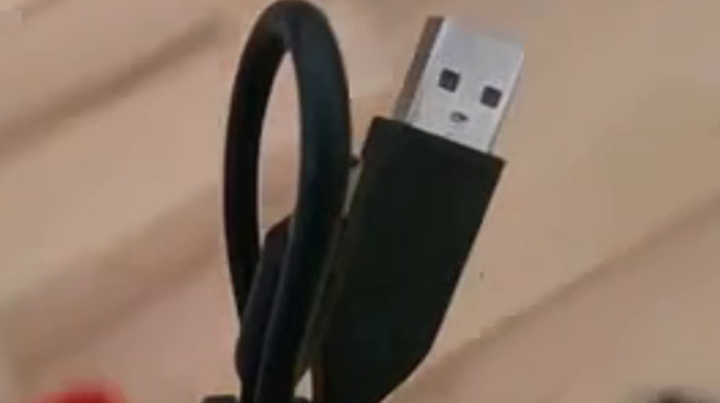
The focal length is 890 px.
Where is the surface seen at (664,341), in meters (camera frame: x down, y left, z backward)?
(0.051, -0.105, -0.337)

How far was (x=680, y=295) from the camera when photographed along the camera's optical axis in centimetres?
34.3

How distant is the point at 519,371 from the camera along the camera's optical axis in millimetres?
321

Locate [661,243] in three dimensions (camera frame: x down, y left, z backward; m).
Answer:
(0.017, -0.106, -0.347)

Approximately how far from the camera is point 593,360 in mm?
328

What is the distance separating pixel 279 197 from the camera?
31.5 centimetres

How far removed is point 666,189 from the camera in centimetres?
35.3

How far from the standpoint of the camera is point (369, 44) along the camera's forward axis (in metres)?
0.340

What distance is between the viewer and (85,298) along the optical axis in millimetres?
290

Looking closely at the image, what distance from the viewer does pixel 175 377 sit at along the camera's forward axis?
0.290m

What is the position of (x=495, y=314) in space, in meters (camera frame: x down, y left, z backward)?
(0.040, -0.046, -0.324)

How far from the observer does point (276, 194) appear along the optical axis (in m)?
0.315

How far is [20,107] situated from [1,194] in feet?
0.107
